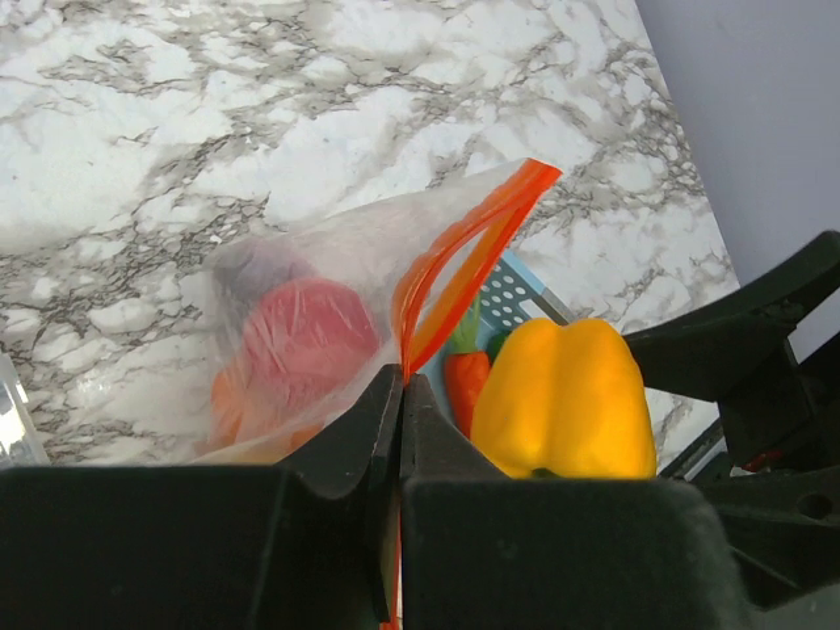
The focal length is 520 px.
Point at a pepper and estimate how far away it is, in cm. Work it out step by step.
Pixel: (561, 407)
Opposite edges: (478, 399), (645, 399)
Size in pixels = 645 - 478 = 167 px
Actual size: about 6.6 cm
Depth = focal length * actual size / size in pixels = 520 * 6.6 / 167 = 20.6 cm
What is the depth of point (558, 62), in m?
0.60
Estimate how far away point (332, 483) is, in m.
0.07
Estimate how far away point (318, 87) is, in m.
0.44
